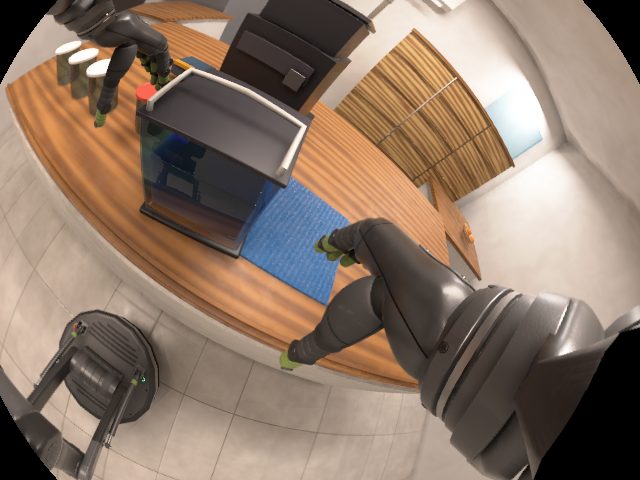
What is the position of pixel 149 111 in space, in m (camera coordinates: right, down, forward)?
(-0.207, -0.156, 0.168)

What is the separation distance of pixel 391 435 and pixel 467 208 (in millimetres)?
3272

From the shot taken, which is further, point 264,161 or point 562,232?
point 562,232

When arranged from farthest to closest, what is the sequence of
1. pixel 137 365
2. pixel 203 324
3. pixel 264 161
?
1. pixel 137 365
2. pixel 203 324
3. pixel 264 161

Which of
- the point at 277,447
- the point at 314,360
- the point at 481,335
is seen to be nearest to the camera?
the point at 481,335

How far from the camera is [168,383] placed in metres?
0.742

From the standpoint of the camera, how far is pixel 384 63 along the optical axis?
141.9 centimetres

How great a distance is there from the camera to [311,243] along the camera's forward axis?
54.7 centimetres

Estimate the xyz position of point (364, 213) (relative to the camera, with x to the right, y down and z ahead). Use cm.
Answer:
(16.1, -9.6, 76.2)

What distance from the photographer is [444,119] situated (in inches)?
64.26

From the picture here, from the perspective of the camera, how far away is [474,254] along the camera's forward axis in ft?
6.825

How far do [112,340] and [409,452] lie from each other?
2624 millimetres

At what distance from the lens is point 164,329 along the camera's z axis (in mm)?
865

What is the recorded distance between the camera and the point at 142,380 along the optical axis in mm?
532

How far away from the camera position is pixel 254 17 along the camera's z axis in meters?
0.324

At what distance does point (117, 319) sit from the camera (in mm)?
576

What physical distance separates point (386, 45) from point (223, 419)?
359.1cm

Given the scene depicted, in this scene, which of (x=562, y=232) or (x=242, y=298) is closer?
(x=242, y=298)

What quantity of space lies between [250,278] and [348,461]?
175.8cm

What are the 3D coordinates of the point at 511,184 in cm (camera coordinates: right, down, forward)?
(286.0, -82.9, 222.0)

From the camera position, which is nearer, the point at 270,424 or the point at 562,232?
the point at 270,424

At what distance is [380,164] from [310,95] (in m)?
0.667

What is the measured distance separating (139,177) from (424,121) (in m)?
2.249
